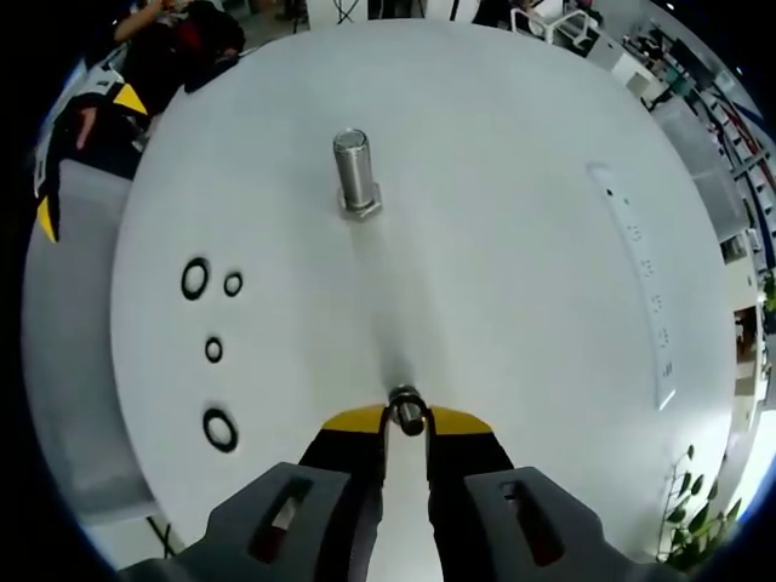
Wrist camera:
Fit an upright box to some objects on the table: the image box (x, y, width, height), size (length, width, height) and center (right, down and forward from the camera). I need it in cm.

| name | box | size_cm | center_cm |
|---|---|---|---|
| large silver bolt | [333, 129, 49, 92] | [2.5, 2.4, 6.6] | [-1.8, -6.3, 14.5] |

